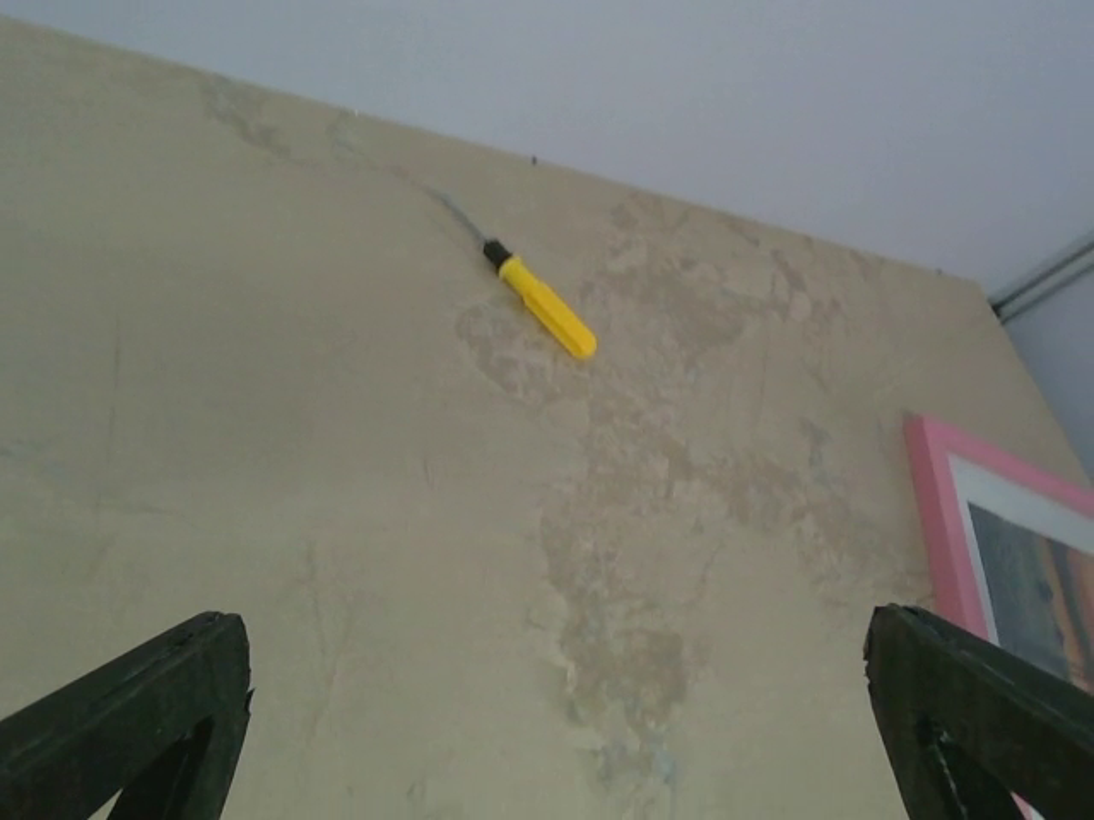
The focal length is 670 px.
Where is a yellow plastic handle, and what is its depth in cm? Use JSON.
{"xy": [549, 308], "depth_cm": 43.5}
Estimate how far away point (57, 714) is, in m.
0.064
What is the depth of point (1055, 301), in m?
0.768
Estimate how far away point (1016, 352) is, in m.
0.797
